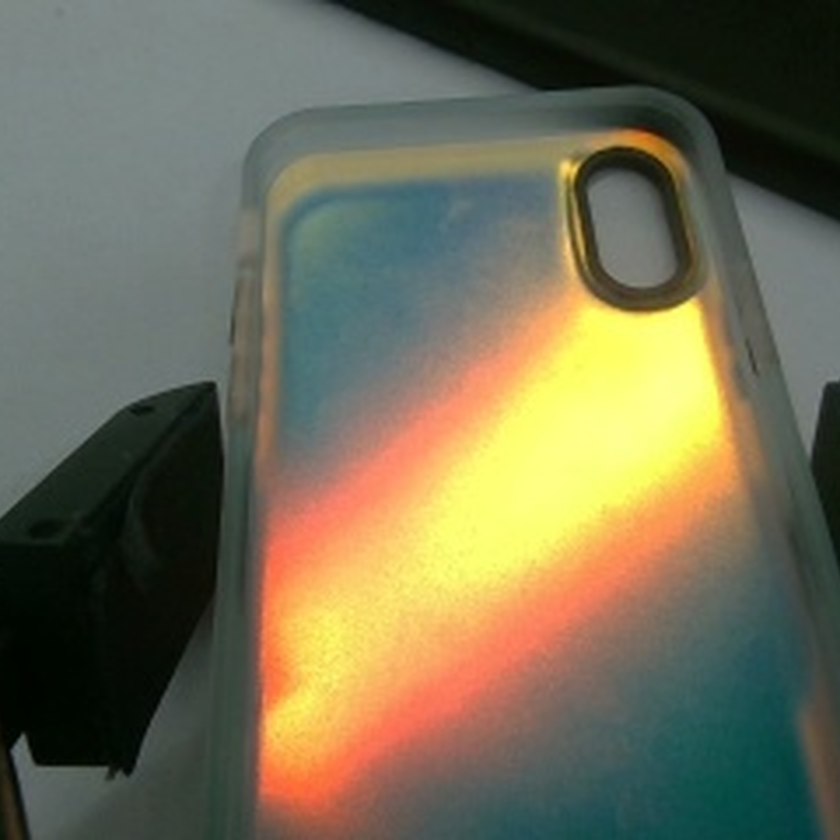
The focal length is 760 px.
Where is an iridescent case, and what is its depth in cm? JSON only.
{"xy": [519, 526], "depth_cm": 8.5}
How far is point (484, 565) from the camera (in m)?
0.084
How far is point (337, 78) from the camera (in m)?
0.138
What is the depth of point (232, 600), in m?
0.083
